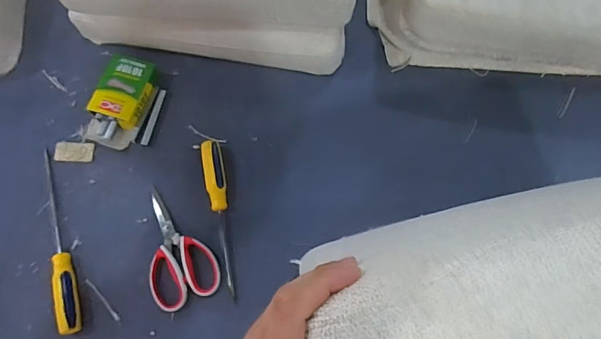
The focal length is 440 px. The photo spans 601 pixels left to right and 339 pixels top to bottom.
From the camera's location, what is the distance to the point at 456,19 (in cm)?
64.5

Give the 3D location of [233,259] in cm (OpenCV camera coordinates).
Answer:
(-10.1, 13.6, 66.4)

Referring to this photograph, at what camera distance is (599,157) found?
709 millimetres

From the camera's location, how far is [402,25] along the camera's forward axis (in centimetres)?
71.9

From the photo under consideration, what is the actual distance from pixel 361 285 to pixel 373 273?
0.01m

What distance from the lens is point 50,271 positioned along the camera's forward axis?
2.139ft

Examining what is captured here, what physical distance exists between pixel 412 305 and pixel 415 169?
0.52 meters

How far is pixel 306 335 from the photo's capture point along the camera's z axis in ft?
0.79

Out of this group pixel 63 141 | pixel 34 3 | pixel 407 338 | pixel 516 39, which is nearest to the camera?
pixel 407 338

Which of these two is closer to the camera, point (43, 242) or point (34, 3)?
point (43, 242)

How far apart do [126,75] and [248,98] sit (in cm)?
20.2

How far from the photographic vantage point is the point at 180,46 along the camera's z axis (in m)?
0.77

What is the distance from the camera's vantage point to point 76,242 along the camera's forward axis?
0.68 meters

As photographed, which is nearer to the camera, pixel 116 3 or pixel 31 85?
pixel 116 3

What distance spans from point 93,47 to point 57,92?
10.6 cm

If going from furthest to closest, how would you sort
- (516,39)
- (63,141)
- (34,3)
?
1. (34,3)
2. (63,141)
3. (516,39)

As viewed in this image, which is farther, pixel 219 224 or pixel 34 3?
pixel 34 3

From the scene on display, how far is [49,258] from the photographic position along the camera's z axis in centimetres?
65.6

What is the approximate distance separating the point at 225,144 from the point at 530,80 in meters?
0.54

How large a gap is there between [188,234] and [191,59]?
1.050 ft

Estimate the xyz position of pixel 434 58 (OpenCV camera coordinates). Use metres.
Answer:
(0.230, -0.191, 0.757)

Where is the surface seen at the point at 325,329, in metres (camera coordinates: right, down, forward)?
(0.013, 0.086, 0.236)

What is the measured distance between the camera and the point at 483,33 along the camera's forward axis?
26.05 inches
